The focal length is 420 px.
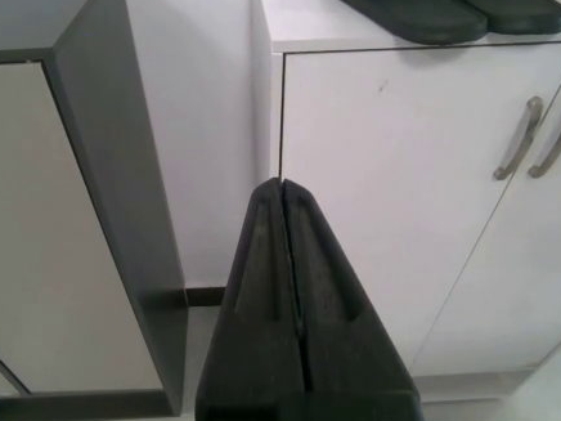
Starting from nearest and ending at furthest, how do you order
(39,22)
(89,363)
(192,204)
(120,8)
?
(39,22) → (120,8) → (89,363) → (192,204)

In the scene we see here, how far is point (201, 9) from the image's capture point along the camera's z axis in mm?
533

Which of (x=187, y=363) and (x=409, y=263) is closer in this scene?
(x=409, y=263)

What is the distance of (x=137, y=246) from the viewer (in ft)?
1.712

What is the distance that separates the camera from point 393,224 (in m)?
0.458

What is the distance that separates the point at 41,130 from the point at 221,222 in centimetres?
47.8

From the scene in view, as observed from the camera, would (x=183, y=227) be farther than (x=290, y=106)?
Yes

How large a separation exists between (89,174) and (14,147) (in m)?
0.063

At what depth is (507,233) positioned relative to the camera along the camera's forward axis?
49.1 cm

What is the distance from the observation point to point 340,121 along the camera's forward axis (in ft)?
1.181

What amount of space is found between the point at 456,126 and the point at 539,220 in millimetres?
186

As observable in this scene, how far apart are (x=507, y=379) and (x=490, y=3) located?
73.1 centimetres

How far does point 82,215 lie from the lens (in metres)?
0.399

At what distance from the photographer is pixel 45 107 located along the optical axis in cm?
31.7

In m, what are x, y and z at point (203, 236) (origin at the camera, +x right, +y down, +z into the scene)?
(-0.153, 0.050, 0.818)

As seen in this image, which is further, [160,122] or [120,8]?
[160,122]

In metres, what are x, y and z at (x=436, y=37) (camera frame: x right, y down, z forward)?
(0.105, -0.118, 0.296)

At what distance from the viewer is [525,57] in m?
0.341

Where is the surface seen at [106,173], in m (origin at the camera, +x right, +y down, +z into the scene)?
(-0.174, -0.037, 0.406)

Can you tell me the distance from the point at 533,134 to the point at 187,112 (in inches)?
17.47

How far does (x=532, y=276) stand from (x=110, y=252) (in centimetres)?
51.3

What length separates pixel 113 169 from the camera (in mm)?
432

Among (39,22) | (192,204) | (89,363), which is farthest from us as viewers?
(192,204)
